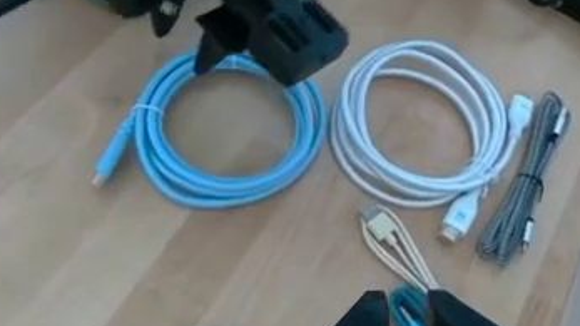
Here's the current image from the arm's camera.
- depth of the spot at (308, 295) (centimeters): 35.9
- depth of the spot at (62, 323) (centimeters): 34.1
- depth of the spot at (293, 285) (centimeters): 36.1
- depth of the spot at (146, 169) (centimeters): 38.3
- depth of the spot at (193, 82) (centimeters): 43.6
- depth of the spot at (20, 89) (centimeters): 42.2
